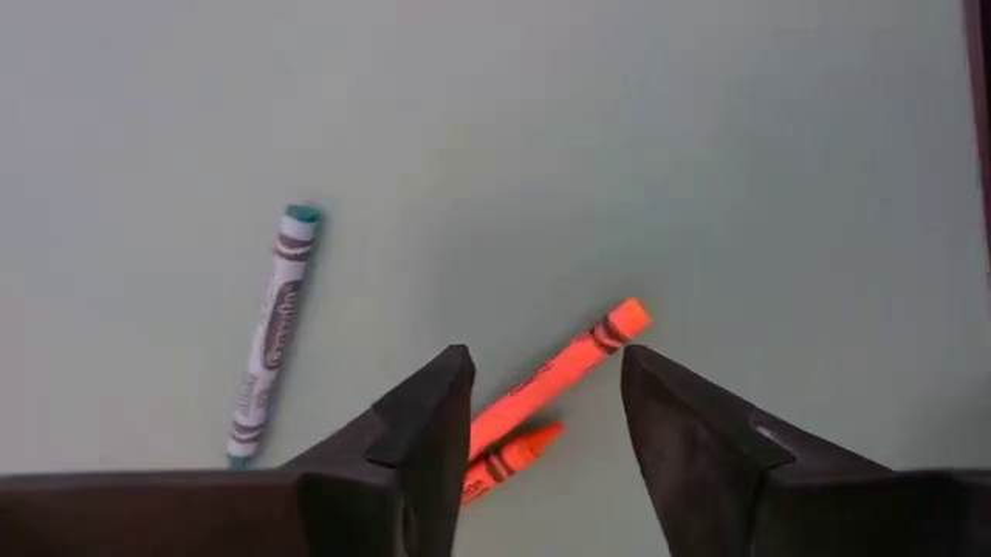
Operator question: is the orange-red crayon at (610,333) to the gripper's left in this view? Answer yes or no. No.
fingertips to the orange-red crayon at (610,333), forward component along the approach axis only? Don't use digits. Two centimetres.
